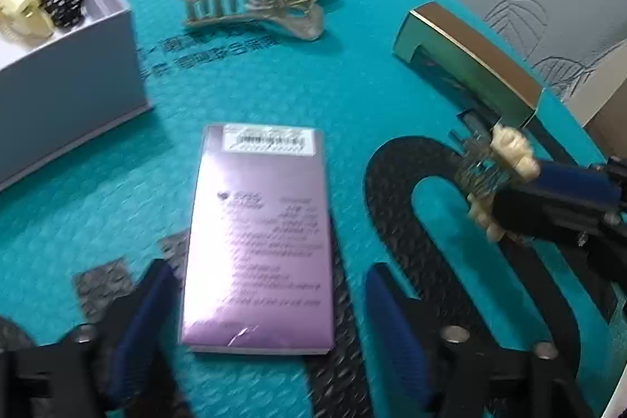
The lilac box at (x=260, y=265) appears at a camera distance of 11.2 cm.
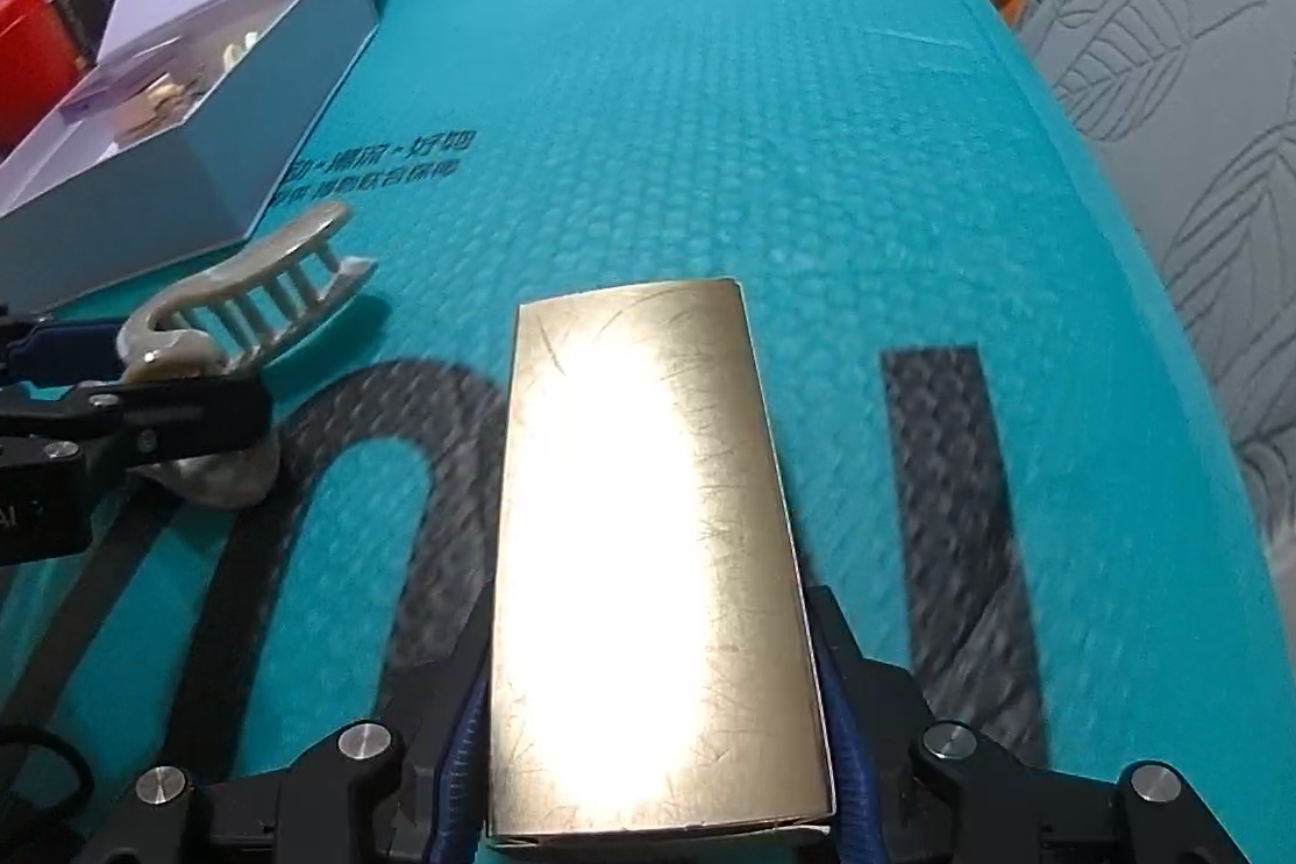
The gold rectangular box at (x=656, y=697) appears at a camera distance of 8.9 cm.
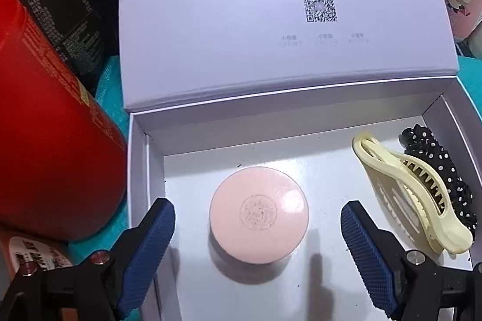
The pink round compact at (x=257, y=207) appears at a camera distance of 12.9 cm.
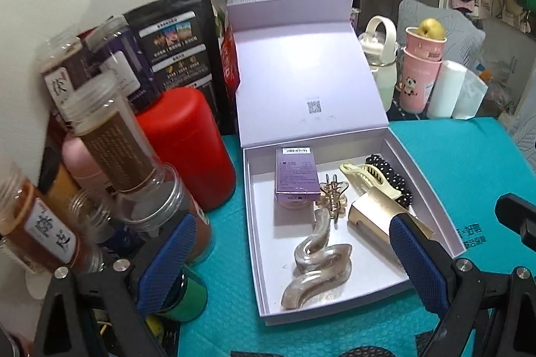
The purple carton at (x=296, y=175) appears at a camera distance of 29.1 cm.
